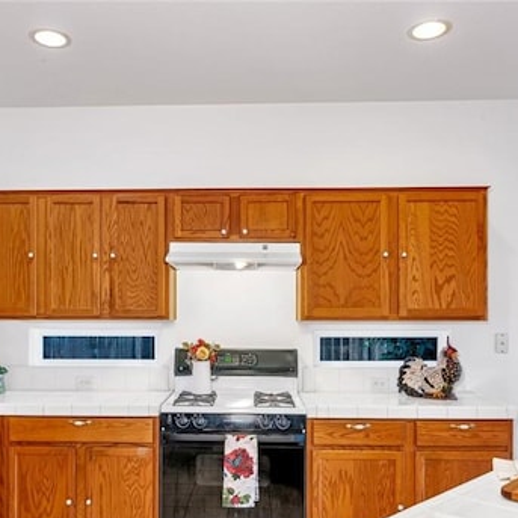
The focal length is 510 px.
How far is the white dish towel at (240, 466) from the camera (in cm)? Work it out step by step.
Edges: (240, 434), (240, 508)
Physical span ≈ 38.4 cm
Span in the image = 508 - 434 = 74 px
Depth = focal length × physical span / span in the image = 510 × 38.4 / 74 = 264.6 cm
